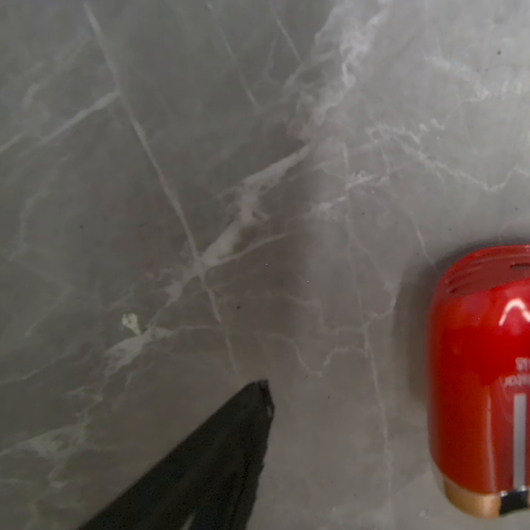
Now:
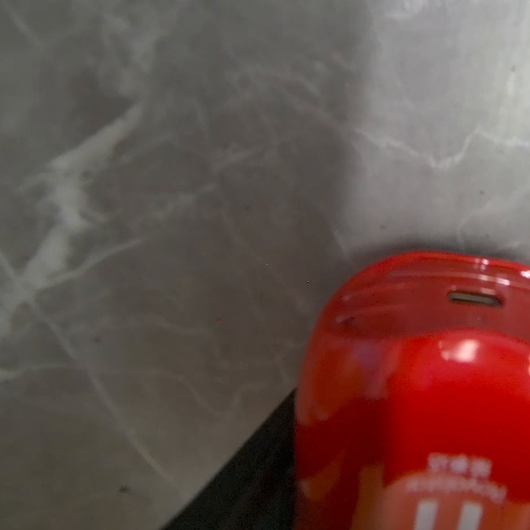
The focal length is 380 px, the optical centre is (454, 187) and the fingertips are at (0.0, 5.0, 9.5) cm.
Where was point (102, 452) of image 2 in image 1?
[214, 404]
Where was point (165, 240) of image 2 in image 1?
[304, 234]
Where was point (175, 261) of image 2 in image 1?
[307, 249]
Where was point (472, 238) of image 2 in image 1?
[508, 239]
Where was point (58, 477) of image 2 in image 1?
[175, 426]
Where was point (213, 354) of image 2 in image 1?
[318, 322]
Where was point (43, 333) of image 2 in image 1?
[202, 300]
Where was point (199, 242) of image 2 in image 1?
[326, 236]
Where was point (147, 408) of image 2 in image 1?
[260, 365]
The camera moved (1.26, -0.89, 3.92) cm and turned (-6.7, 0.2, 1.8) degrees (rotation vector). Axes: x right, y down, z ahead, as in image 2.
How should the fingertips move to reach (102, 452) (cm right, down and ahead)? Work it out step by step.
Match in image 1: (214, 404)
Lens distortion: small
With the camera's turn undone = (214, 404) rotated by (6.7, -0.2, -1.8) degrees = (232, 356)
Parallax in x = 232 - 102 = 130 px
Pixels from centre = 232 - 454 = -222 px
Depth = (focal length * move right - pixels from centre * move ahead) / parallax = (380 * 1.26 - (-222) * 3.92) / 130 = (478.8 - (-870.24)) / 130 = 1349.04 / 130 = 10.4 cm
Right of the camera ≈ -9.6 cm
Down from the camera ≈ 6.8 cm
Offset = (right, down, depth) - fingertips = (-9.6, 6.8, 10.4) - (0.0, 5.0, 9.5) = (-9.6, 1.8, 0.9) cm
Between the fingers? no
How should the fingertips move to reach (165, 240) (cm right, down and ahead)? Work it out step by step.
Match in image 1: (304, 234)
Lens distortion: small
With the camera's turn undone = (304, 234) rotated by (6.7, -0.2, -1.8) degrees = (305, 194)
Parallax in x = 305 - 165 = 140 px
Pixels from centre = 305 - 454 = -149 px
Depth = (focal length * move right - pixels from centre * move ahead) / parallax = (380 * 1.26 - (-149) * 3.92) / 140 = (478.8 - (-584.08)) / 140 = 1062.88 / 140 = 7.6 cm
Right of the camera = (x - centre x) * depth / focal length = (165 - 454) * 7.6 / 380 = -5.8 cm
Down from the camera = (y - centre y) * depth / focal length = (240 - 187) * 7.6 / 380 = 1.1 cm
Offset = (right, down, depth) - fingertips = (-5.8, 1.1, 7.6) - (0.0, 5.0, 9.5) = (-5.8, -3.9, -1.9) cm
Between the fingers? no
